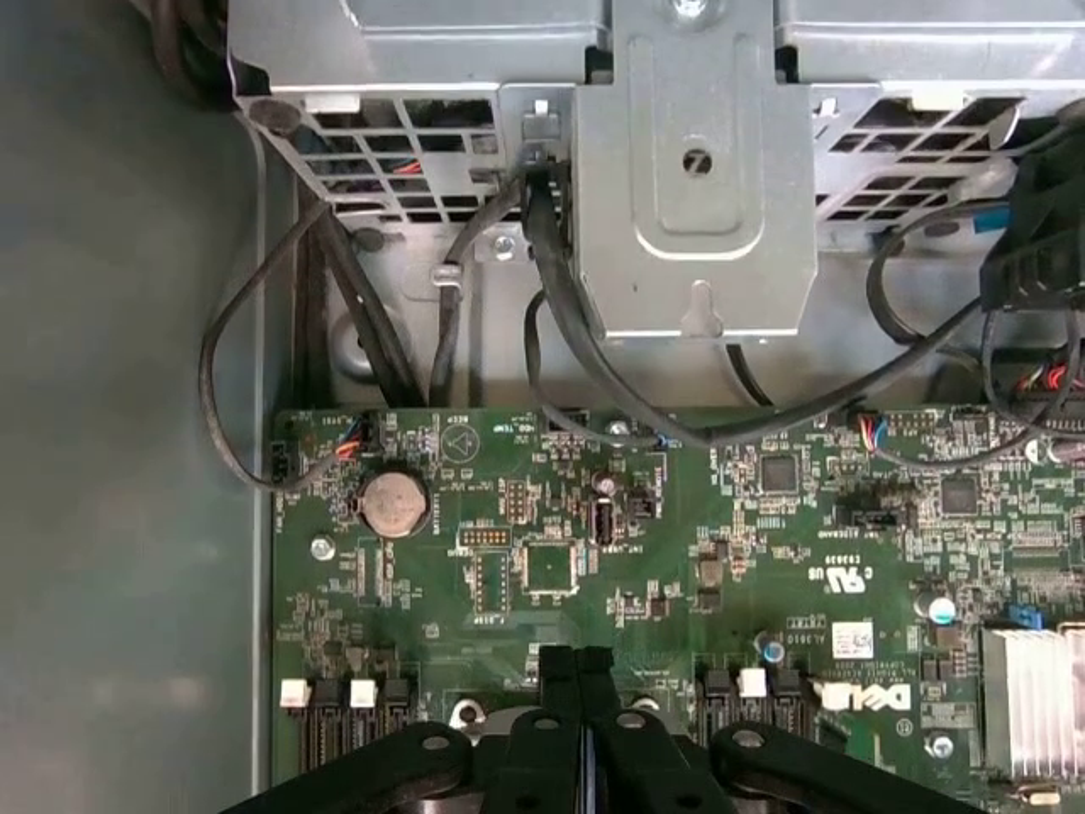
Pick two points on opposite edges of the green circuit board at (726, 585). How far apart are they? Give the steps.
Real size ≈ 22.9 cm
Edges: (275, 517), (984, 624)
Apparent size = √((984 - 275)² + (624 - 517)²) = 717 px
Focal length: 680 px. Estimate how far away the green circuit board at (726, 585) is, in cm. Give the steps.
Distance from the camera = focal length × real size / apparent size = 680 × 22.9 / 717 = 21.7 cm
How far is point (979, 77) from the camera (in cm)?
14.2
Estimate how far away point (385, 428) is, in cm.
21.7
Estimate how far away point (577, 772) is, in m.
0.10
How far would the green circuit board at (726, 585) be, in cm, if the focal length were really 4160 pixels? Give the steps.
Distance from the camera = focal length × real size / apparent size = 4160 × 22.9 / 717 = 132.9 cm
